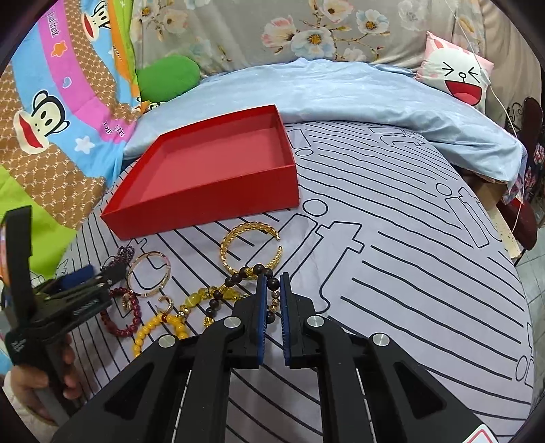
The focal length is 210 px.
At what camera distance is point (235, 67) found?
870 mm

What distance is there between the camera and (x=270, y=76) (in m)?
0.679

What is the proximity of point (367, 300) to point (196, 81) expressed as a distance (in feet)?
3.859

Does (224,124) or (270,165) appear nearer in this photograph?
(270,165)

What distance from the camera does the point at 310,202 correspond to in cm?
22.1

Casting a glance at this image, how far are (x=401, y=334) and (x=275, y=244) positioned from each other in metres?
0.132

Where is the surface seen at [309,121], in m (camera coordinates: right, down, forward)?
(0.070, -0.208, 0.366)

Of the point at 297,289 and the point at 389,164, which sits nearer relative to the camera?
the point at 297,289

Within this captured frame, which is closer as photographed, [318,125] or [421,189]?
[421,189]

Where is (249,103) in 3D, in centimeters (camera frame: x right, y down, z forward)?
(-5.7, -29.2, 42.7)

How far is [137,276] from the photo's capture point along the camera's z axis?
19.2 centimetres

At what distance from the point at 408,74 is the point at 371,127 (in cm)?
81.2

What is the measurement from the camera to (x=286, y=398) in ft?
0.350

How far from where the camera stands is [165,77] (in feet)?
2.360

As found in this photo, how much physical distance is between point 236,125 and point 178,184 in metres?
0.164

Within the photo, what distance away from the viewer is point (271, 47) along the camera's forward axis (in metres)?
0.776

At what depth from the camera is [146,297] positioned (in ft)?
0.571

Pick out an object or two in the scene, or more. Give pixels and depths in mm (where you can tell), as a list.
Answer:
- broad open gold cuff (252,249): 193 mm
- shallow red box (204,208): 207 mm
- small gold earring (167,305): 166 mm
- dark bead bracelet (235,281)
- pale blue pillow (341,89): 446 mm
- striped bedsheet (392,218): 188 mm
